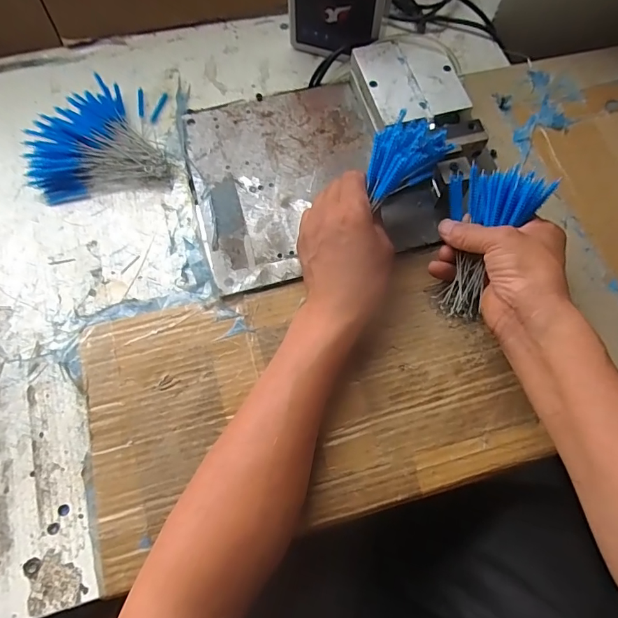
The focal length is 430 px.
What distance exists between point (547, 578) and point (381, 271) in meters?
0.317

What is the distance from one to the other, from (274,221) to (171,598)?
0.320 metres

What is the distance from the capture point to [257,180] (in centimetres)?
44.9

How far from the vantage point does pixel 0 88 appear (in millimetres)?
505

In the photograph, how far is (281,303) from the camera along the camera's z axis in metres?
0.409

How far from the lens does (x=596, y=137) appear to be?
1.589 feet

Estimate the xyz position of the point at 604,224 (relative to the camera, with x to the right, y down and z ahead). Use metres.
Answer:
(0.305, -0.087, 0.440)

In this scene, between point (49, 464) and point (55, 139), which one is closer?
point (49, 464)

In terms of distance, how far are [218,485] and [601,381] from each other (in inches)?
10.56

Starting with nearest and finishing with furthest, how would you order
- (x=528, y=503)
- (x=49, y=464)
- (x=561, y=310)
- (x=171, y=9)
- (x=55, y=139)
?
(x=561, y=310) < (x=49, y=464) < (x=528, y=503) < (x=55, y=139) < (x=171, y=9)

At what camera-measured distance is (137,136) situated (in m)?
0.477

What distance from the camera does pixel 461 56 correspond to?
1.746 feet

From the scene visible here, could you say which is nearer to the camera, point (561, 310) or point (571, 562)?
point (561, 310)

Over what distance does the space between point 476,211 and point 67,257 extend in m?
0.394

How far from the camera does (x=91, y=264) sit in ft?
1.396

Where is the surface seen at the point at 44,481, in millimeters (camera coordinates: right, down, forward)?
(-220, 144, 354)

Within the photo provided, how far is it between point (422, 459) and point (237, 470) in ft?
0.527

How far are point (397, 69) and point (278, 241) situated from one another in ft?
0.746

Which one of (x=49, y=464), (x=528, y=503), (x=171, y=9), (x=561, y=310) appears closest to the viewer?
(x=561, y=310)

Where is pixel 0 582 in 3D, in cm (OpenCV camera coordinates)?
(-23.9, 21.1, 32.9)

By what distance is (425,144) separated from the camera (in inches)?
14.37

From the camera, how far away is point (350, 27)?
0.482 m
